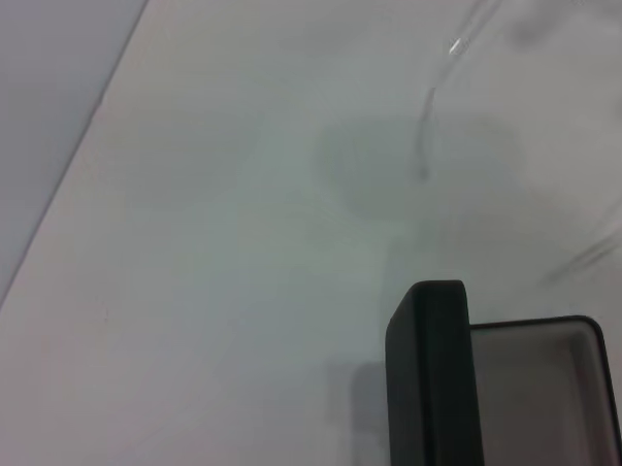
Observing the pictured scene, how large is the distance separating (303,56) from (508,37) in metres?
0.120

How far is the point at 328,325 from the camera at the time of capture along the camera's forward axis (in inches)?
12.78

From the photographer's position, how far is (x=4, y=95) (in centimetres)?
40.8

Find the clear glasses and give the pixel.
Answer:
(439, 81)

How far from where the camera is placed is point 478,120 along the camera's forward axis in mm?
344

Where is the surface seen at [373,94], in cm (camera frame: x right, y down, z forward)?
(3.7, -8.1, 36.9)

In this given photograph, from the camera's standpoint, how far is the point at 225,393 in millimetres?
323

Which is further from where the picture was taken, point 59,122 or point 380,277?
point 59,122

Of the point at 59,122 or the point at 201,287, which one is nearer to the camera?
the point at 201,287

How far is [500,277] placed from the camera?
0.311 metres

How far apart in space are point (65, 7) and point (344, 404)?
0.318 metres

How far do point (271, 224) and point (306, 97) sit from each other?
0.083m

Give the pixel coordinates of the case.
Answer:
[429, 392]

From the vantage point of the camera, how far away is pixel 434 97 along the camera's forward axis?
357mm

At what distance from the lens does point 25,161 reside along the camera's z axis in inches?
16.48

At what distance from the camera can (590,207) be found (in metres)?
0.315

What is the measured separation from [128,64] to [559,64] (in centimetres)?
27.6

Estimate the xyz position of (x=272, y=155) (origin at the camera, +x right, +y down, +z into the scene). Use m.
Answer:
(-0.023, -0.046, 0.372)

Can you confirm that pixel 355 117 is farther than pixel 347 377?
Yes
